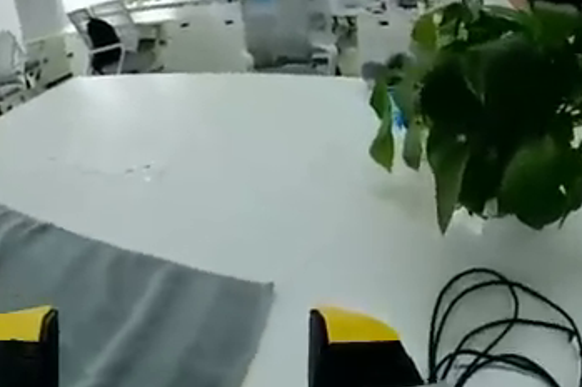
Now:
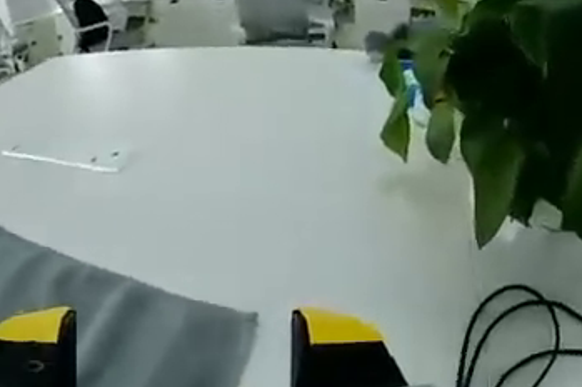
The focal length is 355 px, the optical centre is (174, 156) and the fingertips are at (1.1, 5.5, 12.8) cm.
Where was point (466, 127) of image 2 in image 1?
[429, 142]
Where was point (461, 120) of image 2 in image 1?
[426, 137]
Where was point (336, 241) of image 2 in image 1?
[332, 232]
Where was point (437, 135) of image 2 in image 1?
[411, 149]
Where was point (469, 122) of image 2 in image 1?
[431, 138]
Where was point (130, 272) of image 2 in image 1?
[171, 257]
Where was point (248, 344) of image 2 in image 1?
[267, 307]
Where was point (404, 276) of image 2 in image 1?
[385, 259]
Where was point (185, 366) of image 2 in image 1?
[218, 325]
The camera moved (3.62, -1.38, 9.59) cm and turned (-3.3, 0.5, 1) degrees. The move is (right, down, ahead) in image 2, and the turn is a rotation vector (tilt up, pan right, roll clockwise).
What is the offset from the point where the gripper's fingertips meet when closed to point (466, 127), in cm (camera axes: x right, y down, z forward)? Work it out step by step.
Same point in image 1: (429, 142)
Lens distortion: too large to triangulate
Depth by eye ≈ 21.8 cm
Right of the camera ≈ 24.1 cm
Down from the camera ≈ -2.4 cm
From the fingertips = (right, down, depth) − fingertips = (24.1, -2.4, 21.8) − (1.1, 5.5, 12.8) = (23.0, -7.9, 9.0) cm
Is that point where the fingertips would close? no
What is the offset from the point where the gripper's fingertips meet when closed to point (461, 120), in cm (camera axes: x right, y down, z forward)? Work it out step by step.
Same point in image 1: (426, 137)
Lens distortion: too large to triangulate
Depth by eye ≈ 22.6 cm
Right of the camera ≈ 24.3 cm
Down from the camera ≈ -3.0 cm
From the fingertips = (right, down, depth) − fingertips = (24.3, -3.0, 22.6) − (1.1, 5.5, 12.8) = (23.2, -8.5, 9.8) cm
Is that point where the fingertips would close? no
